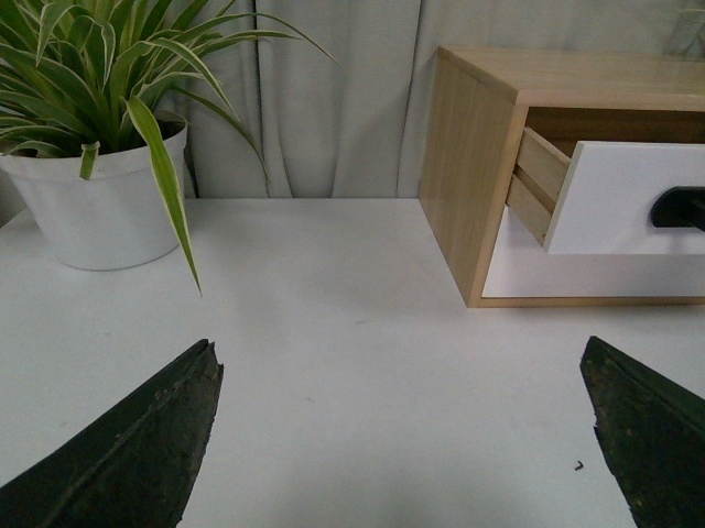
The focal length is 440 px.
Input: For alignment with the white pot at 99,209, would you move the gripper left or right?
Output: Aligning the TCP with the white pot at 99,209 requires a shift to the left.
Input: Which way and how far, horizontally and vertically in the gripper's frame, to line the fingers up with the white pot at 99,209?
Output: Aligning the claw with the white pot at 99,209 in the gripper's own frame takes 0.255 metres to the left and 0.094 metres down.
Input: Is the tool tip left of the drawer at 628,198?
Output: yes
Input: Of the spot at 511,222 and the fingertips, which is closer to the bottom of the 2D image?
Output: The fingertips are nearer the bottom of the 2D image than the spot at 511,222.
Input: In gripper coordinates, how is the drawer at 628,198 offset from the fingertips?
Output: The hand-frame displacement from the fingertips to the drawer at 628,198 is 0.171 metres to the right, 0.035 metres down and 0.191 metres forward.
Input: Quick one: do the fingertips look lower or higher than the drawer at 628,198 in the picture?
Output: In the picture, the fingertips appear lower than the drawer at 628,198.
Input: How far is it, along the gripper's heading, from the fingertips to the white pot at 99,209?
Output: For the fingertips to be even with the white pot at 99,209, the arm must advance 0.319 metres.
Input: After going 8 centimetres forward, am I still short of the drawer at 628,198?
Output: yes
